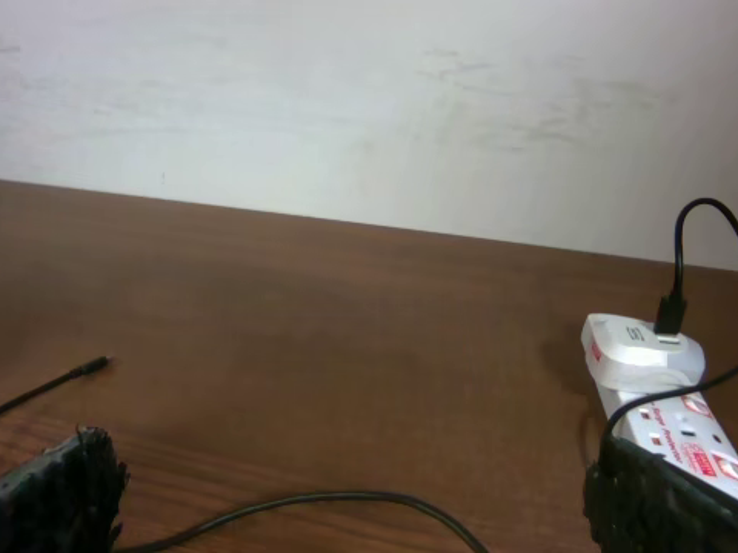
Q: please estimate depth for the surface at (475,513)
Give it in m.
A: 0.286
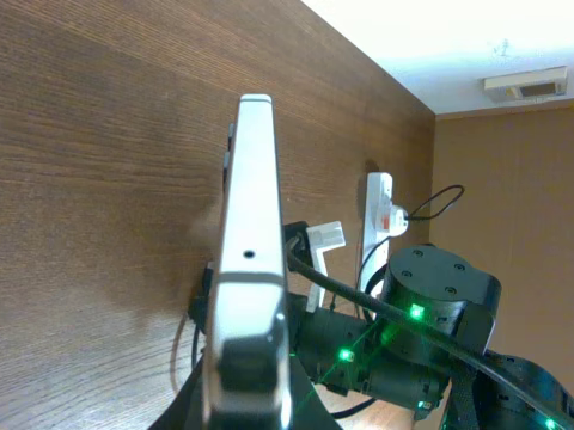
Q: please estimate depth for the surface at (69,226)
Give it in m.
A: 0.265
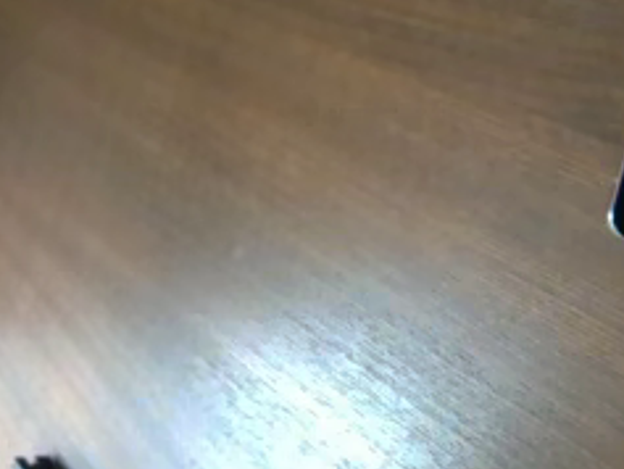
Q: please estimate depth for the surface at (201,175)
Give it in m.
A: 0.501
